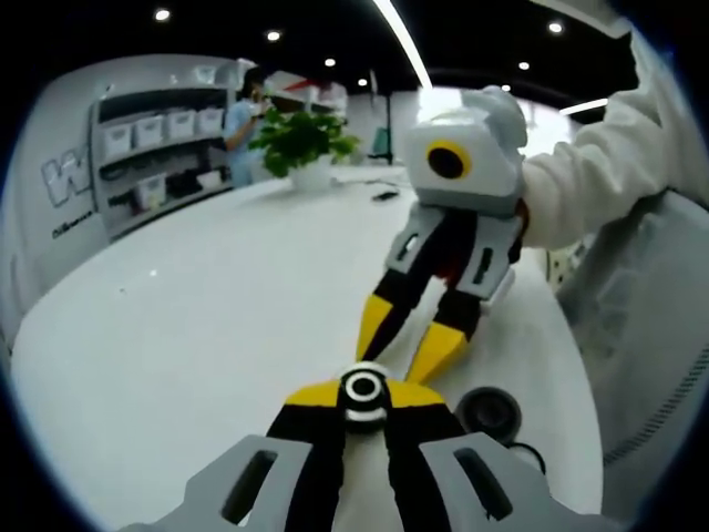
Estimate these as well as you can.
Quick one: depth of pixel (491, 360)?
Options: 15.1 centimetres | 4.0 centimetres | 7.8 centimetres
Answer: 15.1 centimetres
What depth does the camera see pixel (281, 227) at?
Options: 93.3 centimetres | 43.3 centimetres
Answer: 43.3 centimetres
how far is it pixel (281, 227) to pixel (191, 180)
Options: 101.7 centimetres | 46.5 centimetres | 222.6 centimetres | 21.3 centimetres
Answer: 222.6 centimetres
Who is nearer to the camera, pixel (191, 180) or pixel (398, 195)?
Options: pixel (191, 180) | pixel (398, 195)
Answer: pixel (398, 195)
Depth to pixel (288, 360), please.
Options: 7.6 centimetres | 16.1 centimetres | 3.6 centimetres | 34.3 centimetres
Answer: 16.1 centimetres
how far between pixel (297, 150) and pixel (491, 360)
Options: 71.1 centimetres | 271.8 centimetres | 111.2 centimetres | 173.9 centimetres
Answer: 71.1 centimetres
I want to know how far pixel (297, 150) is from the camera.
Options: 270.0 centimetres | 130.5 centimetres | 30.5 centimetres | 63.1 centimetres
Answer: 63.1 centimetres
